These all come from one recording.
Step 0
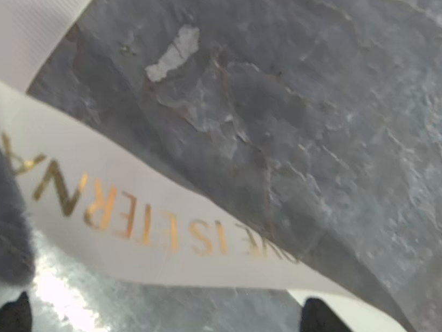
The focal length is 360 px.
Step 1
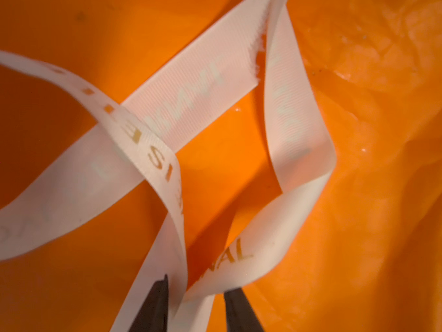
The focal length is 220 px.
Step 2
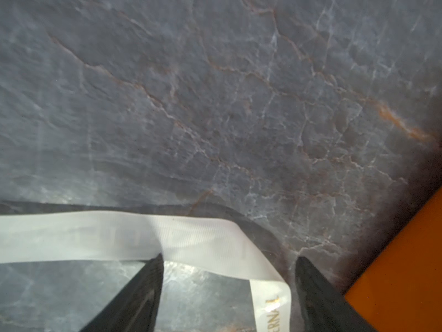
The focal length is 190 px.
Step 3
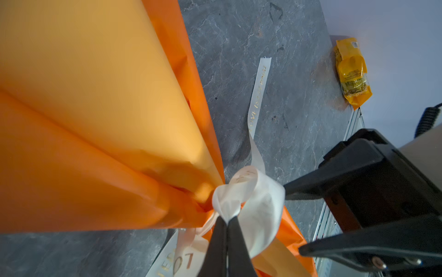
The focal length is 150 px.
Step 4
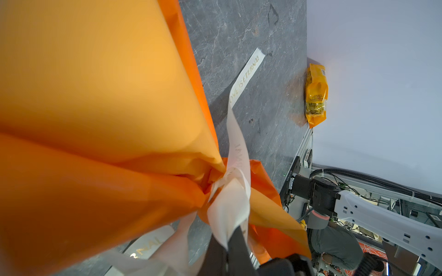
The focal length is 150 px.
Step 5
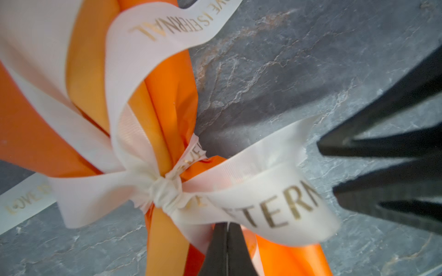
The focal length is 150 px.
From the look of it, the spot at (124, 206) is 0.137 m from the camera.
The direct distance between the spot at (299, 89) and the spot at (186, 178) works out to 0.123 m.
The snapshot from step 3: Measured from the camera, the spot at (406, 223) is 0.088 m away.
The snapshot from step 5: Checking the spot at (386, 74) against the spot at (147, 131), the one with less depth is the spot at (147, 131).
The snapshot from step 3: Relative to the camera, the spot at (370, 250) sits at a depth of 0.085 m.
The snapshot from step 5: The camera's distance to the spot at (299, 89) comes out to 0.143 m.
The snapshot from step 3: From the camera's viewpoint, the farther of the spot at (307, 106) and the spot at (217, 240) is the spot at (307, 106).
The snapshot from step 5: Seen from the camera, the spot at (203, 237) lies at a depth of 0.075 m.
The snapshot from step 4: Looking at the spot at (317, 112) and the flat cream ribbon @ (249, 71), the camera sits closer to the flat cream ribbon @ (249, 71).
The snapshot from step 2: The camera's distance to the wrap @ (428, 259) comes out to 0.109 m.
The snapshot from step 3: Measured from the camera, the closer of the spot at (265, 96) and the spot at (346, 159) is the spot at (346, 159).
